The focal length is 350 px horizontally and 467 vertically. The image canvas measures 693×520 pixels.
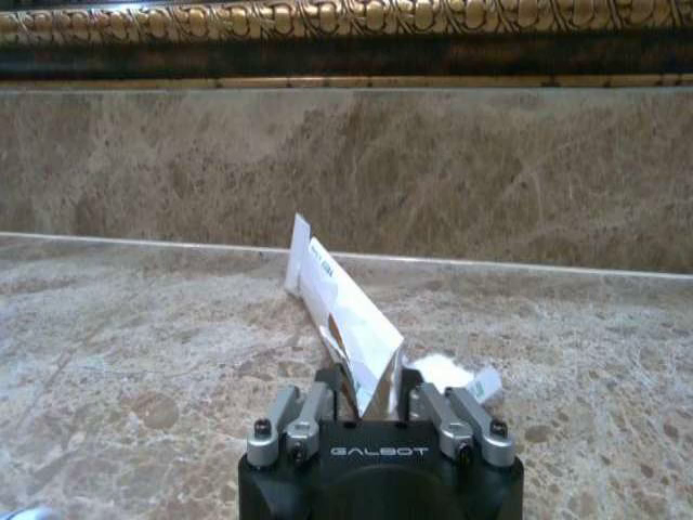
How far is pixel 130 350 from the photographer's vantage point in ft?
0.84

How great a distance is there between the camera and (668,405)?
0.669 ft

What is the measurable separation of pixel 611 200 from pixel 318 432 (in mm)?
300

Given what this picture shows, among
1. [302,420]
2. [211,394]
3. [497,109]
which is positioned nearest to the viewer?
[302,420]

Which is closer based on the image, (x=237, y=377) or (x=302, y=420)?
(x=302, y=420)

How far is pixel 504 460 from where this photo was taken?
12.0 cm

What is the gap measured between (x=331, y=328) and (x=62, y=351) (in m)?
0.20

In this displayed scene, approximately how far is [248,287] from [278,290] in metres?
0.03

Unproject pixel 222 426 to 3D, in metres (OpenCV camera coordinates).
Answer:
(-0.074, 0.070, 0.204)

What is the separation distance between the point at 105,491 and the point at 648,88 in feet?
1.36

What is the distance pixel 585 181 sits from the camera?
0.30 meters

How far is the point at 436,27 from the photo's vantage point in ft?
0.93

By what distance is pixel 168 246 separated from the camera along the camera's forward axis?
388 millimetres

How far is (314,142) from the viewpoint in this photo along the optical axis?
1.091 feet

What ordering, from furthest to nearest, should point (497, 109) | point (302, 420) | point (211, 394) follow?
point (497, 109)
point (211, 394)
point (302, 420)

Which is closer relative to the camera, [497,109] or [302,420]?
[302,420]

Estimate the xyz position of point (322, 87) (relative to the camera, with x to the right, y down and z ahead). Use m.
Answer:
(-0.025, -0.122, 0.320)

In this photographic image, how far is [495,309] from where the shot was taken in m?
0.28

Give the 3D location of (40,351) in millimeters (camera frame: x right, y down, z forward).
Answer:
(-229, 47, 259)

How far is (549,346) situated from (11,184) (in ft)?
1.87

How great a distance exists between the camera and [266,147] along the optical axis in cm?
34.3

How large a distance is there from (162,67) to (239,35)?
0.287 ft
